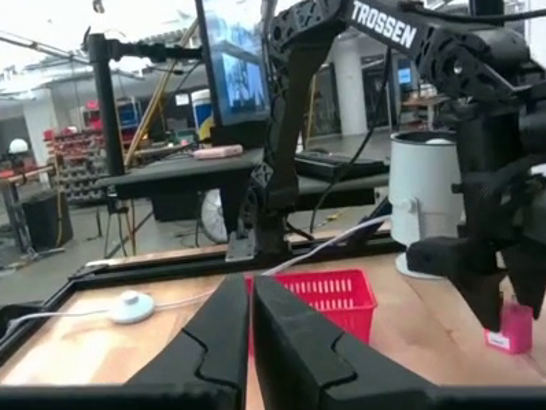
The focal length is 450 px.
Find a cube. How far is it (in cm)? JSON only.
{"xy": [511, 331], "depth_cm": 44.2}
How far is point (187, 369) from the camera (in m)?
0.062
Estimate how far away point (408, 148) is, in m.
0.605
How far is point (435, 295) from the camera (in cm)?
58.1
